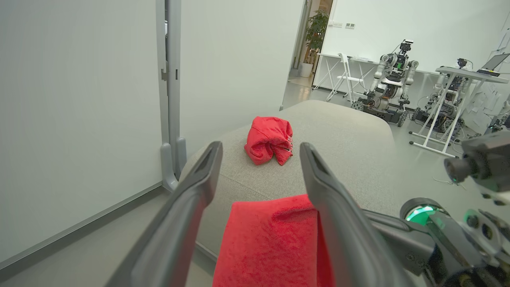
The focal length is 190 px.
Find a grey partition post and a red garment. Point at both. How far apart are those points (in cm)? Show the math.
Grey partition post: pixel (174, 148), depth ≈ 76.4 cm
Red garment: pixel (269, 134), depth ≈ 44.1 cm
Gap across the image ≈ 35.6 cm
Depth gap = 76.4 - 44.1 = 32.3 cm
Distance = √(gap across the image² + depth gap²) = √(35.6² + 32.3²) = 48.1 cm
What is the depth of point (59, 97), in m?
0.418
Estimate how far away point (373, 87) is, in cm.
242.9
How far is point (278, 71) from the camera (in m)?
1.292
